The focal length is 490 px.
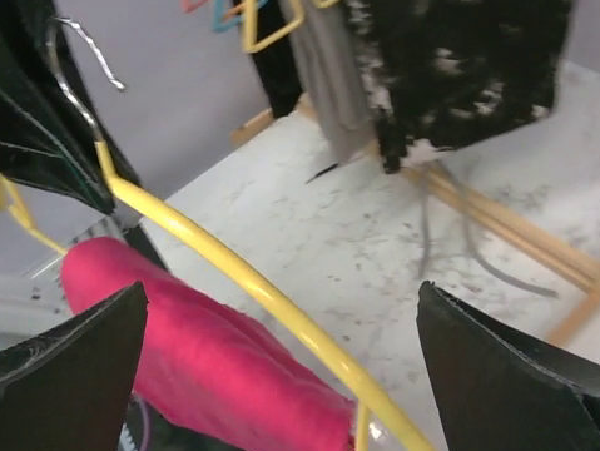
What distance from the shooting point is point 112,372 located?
0.12 m

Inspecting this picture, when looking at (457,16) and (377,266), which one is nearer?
(457,16)

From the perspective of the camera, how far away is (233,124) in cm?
92.1

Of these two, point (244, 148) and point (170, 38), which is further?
point (244, 148)

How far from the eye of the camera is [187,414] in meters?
0.34

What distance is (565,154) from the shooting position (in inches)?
27.34

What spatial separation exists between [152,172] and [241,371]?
0.67 metres

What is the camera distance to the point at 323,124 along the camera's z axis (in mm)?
566

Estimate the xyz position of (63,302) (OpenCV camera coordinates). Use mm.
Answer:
(-262, 85, 532)

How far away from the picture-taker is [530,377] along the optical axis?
81 mm

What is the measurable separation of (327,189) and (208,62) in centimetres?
29.9

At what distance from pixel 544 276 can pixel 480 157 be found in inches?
8.35

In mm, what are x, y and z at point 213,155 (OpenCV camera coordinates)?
(-159, -127, 896)

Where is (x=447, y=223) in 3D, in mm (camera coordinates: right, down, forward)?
(203, -3, 679)

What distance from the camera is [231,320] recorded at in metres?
0.32

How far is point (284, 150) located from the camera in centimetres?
85.6

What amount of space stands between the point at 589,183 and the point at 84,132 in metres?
0.64

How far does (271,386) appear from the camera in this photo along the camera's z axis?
0.28 metres

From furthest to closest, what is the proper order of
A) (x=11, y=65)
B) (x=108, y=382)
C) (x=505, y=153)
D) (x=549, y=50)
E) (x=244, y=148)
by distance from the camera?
(x=244, y=148) → (x=505, y=153) → (x=549, y=50) → (x=11, y=65) → (x=108, y=382)

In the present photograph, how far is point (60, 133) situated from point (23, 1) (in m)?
0.07

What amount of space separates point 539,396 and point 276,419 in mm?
213

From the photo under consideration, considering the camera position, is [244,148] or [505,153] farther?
[244,148]

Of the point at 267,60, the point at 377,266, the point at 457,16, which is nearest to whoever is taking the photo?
the point at 457,16
